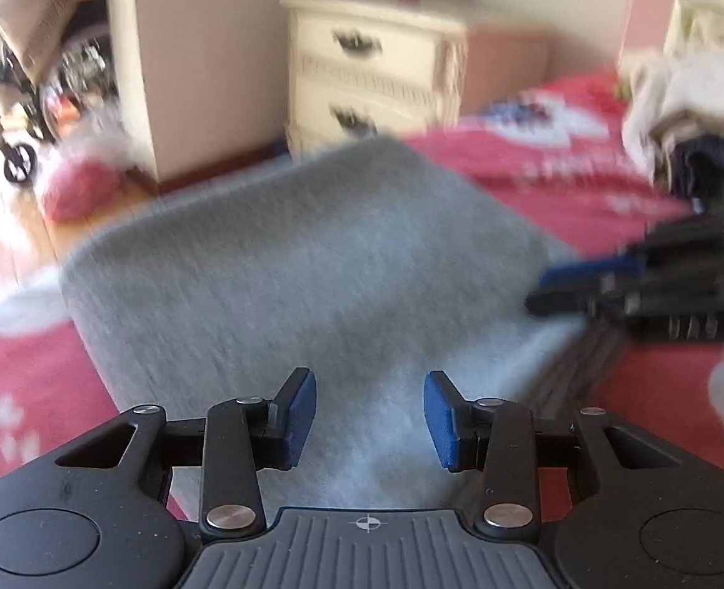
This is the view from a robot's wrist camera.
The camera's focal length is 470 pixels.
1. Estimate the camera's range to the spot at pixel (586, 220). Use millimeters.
369 mm
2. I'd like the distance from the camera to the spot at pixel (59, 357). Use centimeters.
22.6 cm
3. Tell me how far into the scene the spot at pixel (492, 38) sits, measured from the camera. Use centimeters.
78.5 cm
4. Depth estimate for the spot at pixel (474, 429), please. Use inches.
4.0 in
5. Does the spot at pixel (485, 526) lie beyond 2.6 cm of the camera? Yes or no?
yes
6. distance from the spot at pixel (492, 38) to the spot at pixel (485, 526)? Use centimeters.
92.3 cm
